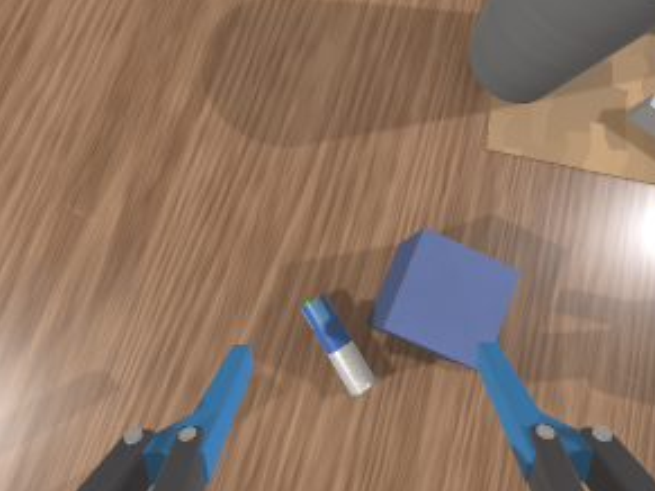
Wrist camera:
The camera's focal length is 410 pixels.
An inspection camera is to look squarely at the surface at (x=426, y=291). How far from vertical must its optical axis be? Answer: 0°
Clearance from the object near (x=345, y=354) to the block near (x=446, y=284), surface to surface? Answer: 0.011 m
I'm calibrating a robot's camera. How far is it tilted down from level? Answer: 81°
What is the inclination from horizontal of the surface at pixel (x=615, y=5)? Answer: 83°
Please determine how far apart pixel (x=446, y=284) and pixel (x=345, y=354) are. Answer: 0.061 m
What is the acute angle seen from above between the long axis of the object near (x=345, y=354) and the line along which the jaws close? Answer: 59°
